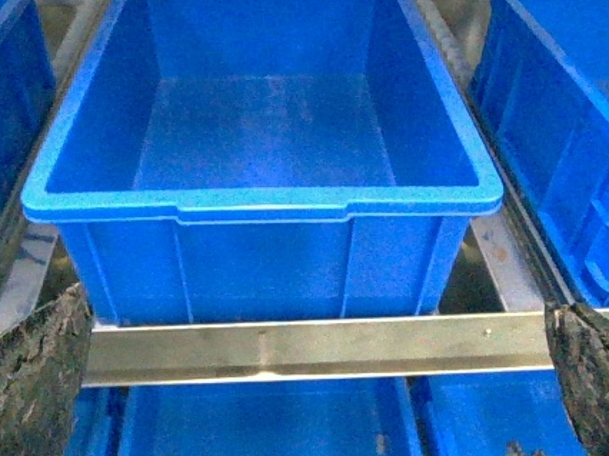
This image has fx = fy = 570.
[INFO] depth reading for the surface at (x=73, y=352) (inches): 3.7
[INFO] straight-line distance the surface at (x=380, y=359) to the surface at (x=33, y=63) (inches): 22.3
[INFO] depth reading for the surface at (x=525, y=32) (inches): 24.7
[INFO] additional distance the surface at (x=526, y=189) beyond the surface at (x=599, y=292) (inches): 4.5
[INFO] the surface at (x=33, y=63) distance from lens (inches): 27.7
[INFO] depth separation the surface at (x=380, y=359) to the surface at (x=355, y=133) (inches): 10.6
